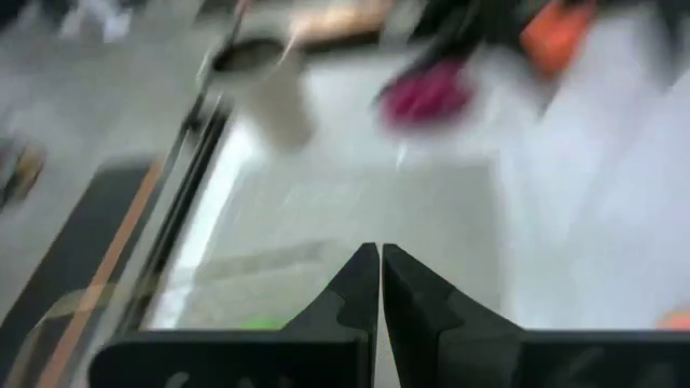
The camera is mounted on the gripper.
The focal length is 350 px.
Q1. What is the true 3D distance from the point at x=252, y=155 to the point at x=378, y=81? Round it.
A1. Looks like 0.23 meters.

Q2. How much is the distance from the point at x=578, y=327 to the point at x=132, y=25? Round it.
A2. I'd say 4.02 meters.

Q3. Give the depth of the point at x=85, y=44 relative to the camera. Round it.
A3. About 3.25 meters.

